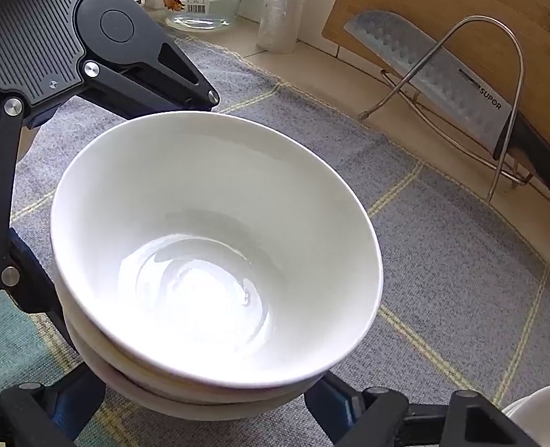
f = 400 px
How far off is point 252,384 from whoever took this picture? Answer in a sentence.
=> Point 252,384 lies at roughly 87 millimeters from the camera.
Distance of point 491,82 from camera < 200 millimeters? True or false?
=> False.
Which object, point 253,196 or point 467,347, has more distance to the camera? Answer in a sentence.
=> Of point 253,196 and point 467,347, the one sitting further away is point 467,347.
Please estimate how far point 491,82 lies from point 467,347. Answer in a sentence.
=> From point 491,82 to point 467,347 it is 215 millimeters.
